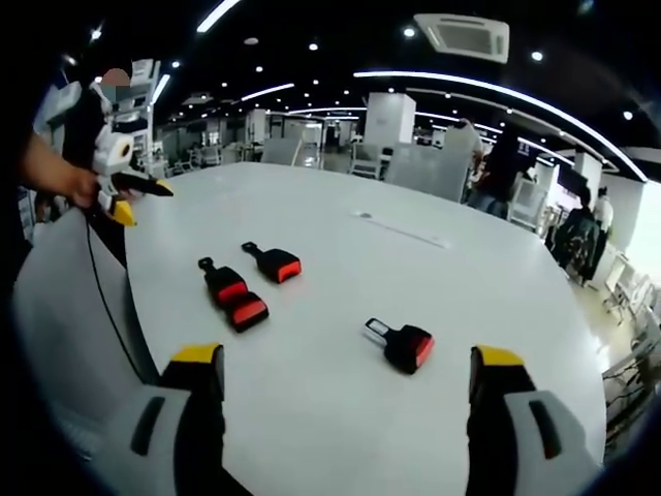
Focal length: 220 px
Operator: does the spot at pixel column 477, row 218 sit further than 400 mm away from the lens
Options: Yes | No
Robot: Yes
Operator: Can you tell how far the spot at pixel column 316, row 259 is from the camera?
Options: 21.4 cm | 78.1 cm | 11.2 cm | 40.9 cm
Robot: 40.9 cm
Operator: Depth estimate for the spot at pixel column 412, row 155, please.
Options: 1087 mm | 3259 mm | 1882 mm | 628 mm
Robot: 1087 mm
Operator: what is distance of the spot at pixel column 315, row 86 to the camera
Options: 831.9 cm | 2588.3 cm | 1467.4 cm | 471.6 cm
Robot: 471.6 cm
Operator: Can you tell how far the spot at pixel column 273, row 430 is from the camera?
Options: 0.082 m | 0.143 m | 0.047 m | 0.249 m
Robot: 0.143 m
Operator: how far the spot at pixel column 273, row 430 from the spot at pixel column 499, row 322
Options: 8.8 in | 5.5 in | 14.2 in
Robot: 14.2 in
